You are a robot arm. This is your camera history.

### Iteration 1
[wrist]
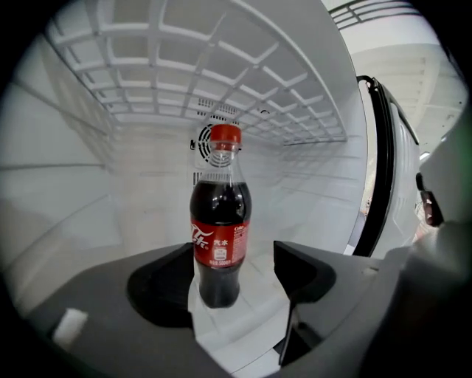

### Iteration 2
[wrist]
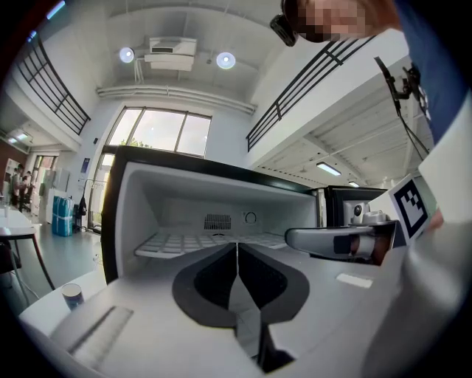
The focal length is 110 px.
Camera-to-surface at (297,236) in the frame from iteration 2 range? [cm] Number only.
12.1

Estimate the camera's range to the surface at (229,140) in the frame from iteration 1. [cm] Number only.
9.6

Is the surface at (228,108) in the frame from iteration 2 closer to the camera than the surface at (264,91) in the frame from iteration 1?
no

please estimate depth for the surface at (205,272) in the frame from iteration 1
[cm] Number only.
8.9

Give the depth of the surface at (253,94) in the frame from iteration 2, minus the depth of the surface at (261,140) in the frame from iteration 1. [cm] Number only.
272.5

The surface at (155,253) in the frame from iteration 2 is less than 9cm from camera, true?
no

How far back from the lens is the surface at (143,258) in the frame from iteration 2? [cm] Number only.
13.7

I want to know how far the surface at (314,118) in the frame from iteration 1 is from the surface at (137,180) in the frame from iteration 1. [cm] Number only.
27.5

